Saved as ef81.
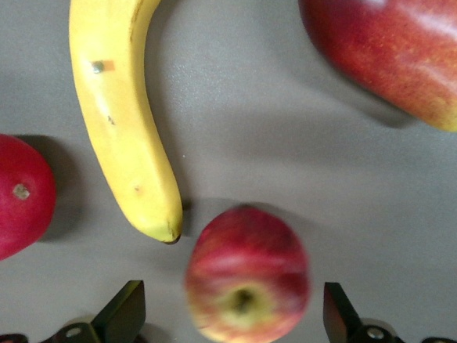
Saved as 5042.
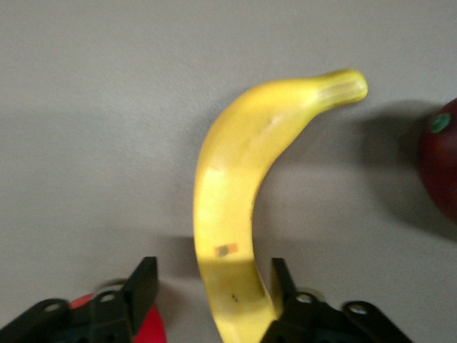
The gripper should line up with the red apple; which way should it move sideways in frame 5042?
right
